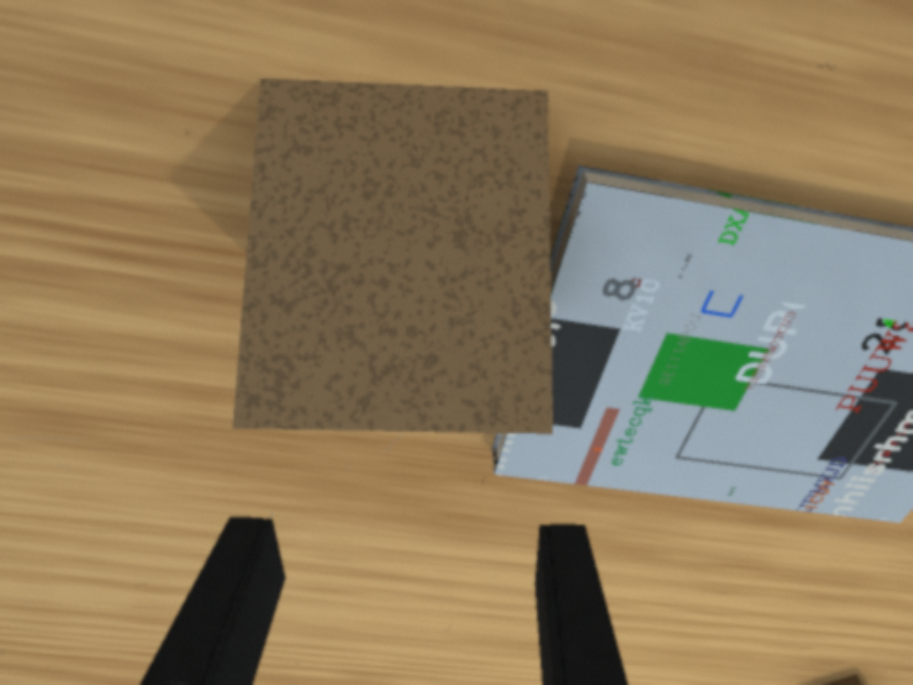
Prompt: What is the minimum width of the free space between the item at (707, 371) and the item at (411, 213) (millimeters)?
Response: 6

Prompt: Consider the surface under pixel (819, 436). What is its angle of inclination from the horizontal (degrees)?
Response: 0

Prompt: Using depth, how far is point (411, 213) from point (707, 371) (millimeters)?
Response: 136

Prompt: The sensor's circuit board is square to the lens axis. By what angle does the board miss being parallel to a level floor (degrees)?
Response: 35

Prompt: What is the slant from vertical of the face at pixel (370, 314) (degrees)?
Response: 44

